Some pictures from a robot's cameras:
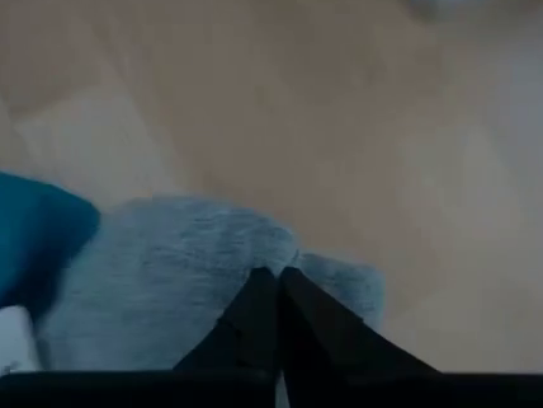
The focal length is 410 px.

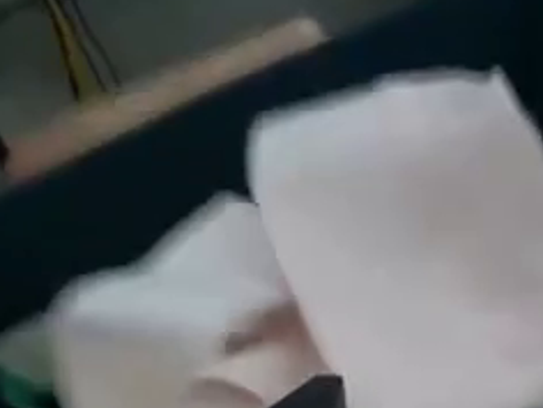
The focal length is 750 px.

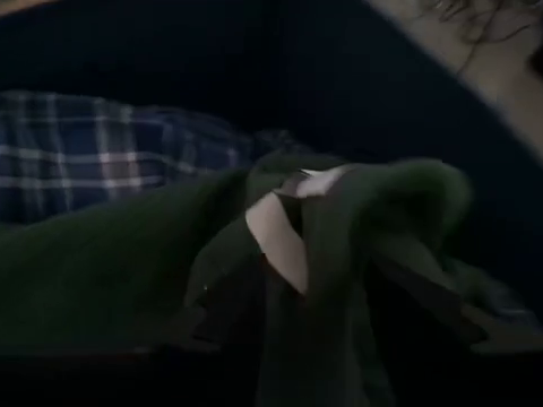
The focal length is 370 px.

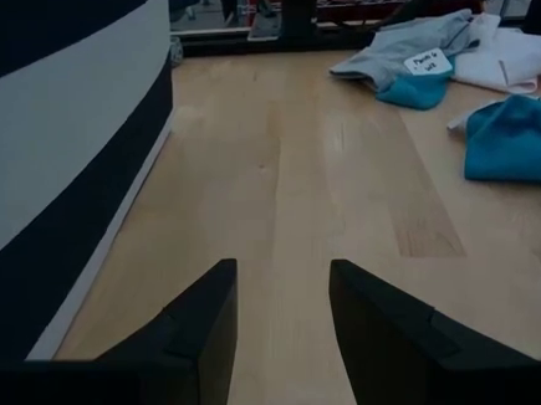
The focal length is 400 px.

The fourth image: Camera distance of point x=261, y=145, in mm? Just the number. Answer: 406
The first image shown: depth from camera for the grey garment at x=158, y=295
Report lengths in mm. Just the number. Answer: 126
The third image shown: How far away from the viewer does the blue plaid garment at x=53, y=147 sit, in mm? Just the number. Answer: 229
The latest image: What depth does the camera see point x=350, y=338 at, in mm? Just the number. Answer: 92
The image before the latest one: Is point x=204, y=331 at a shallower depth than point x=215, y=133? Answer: yes
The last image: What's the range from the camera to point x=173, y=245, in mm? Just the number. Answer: 292
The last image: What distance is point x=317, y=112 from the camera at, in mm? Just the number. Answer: 465
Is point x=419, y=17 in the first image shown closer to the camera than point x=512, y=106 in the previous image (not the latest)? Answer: yes
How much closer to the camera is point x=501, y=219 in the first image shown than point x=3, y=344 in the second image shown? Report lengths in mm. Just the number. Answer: 102
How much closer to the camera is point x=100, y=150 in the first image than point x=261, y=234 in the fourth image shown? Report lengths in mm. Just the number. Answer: 146
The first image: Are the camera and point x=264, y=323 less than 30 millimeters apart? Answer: no
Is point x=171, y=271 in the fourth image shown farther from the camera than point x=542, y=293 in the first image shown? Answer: yes
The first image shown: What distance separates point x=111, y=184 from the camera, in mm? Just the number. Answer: 151
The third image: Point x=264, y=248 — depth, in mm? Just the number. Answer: 111
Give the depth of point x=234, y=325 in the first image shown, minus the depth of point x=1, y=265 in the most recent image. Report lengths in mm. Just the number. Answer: -96
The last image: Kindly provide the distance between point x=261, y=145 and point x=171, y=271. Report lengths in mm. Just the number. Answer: 180
